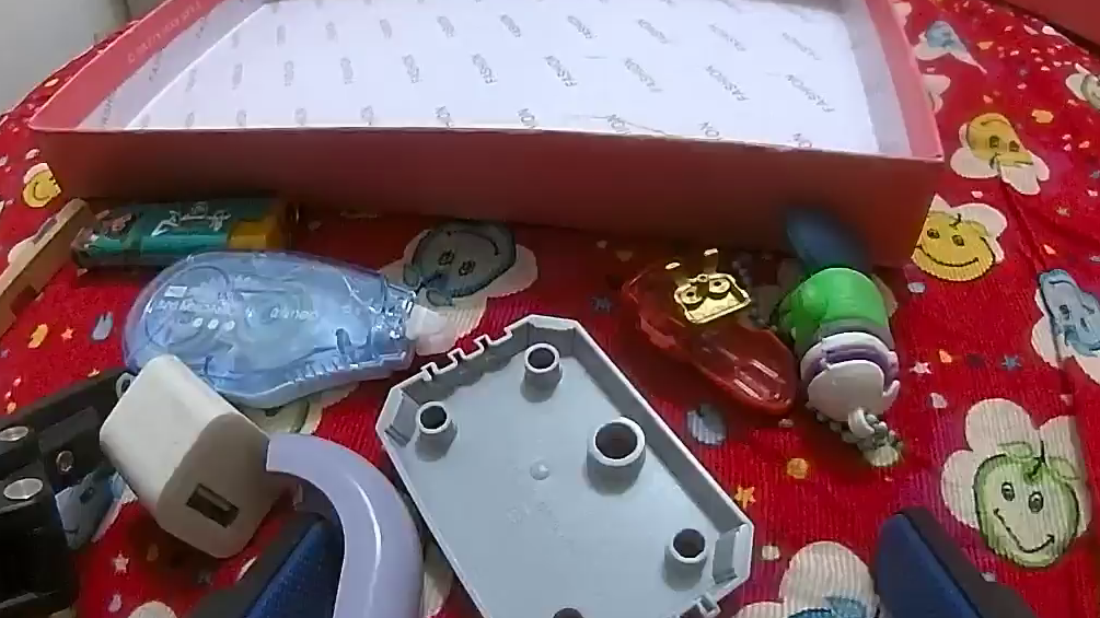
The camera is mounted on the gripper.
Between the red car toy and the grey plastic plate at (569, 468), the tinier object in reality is the red car toy.
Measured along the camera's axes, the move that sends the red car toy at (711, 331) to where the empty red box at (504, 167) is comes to 0.043 m left, 0.036 m up and 0.015 m forward.
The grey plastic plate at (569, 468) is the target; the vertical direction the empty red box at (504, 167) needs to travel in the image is down.
